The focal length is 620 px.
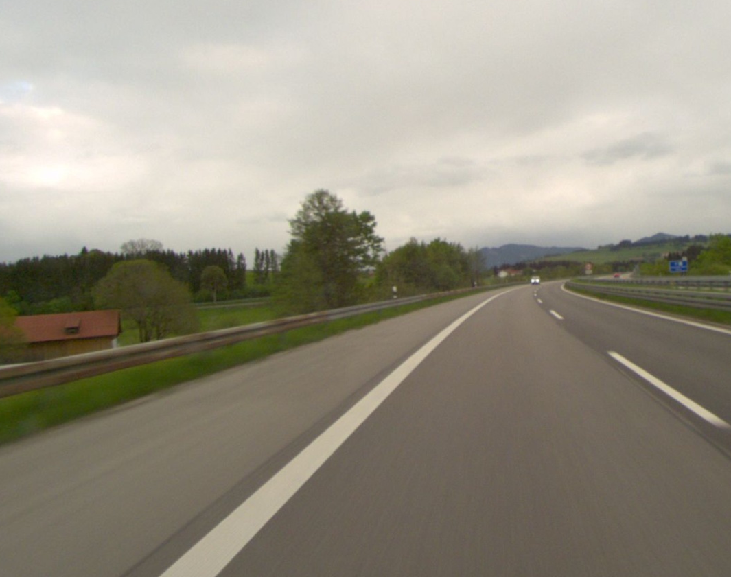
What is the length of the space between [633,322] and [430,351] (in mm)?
10030

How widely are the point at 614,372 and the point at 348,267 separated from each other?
3845 cm

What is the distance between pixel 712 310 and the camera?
18.6 m

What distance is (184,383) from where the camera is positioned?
1113 centimetres

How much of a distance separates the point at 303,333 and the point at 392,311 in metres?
12.0

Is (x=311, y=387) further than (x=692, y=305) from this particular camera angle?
No

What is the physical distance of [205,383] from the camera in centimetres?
1148

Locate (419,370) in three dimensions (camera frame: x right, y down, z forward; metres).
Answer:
(1.10, 1.53, 11.78)

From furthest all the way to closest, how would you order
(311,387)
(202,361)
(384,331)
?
(384,331)
(202,361)
(311,387)

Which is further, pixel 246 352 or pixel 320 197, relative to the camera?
pixel 320 197

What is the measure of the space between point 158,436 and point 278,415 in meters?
1.39

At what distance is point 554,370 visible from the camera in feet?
35.5

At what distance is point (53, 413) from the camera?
8458 millimetres

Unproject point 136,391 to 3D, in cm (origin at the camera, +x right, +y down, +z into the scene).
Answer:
(-322, 151, 1005)

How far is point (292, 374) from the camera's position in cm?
1220

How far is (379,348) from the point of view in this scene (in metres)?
15.9

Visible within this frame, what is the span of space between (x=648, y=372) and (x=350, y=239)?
3215 centimetres

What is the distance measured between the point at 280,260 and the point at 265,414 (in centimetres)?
3507

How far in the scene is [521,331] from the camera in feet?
63.6

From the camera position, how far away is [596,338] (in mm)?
16156

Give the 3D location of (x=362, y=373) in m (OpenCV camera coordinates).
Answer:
(0.03, 1.56, 11.74)

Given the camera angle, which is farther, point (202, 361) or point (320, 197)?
point (320, 197)

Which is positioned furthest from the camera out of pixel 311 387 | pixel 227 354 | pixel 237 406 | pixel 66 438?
pixel 227 354
